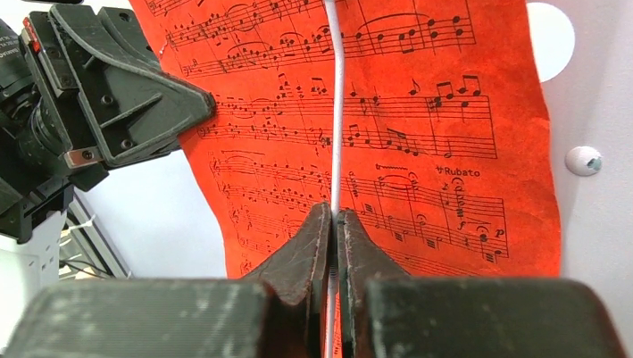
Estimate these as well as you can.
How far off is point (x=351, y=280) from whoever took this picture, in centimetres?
7.9
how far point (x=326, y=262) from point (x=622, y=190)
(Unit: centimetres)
8.1
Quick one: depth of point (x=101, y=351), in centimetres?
3.2
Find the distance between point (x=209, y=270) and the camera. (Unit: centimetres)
71.9
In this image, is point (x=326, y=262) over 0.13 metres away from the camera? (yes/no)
No
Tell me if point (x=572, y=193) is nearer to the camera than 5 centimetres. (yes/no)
No
